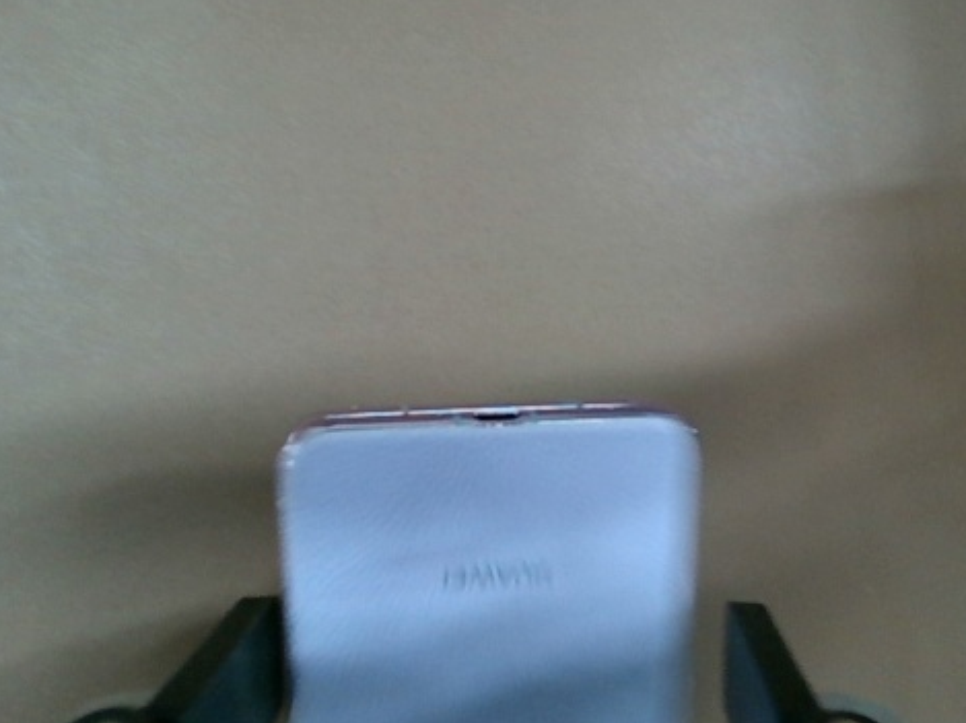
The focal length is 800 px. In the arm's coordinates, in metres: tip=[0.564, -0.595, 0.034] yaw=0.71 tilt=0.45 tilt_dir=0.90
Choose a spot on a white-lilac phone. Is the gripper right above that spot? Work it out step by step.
White-lilac phone: pixel (485, 583)
Spot straight below the gripper: (504, 623)
Gap right in the image ≈ -0.012 m
Gap up in the image ≈ 0.017 m
Image right, in the arm's axes = (cos(yaw), sin(yaw)) = (cos(0.71), sin(0.71)) = (0.758, 0.652)
Image up, in the arm's axes = (-sin(yaw), cos(yaw)) = (-0.652, 0.758)
Move = gap right · image right + gap up · image up = -0.012 · (0.758, 0.652) + 0.017 · (-0.652, 0.758) = (-0.020, 0.005) m
Target = tip + move = (0.564, -0.595) + (-0.020, 0.005) = (0.544, -0.590) m
Distance to move = √((-0.020)² + 0.005²) = 0.021 m
Lined up (within 0.02 m)? 0.021 ≥ 0.02, so no
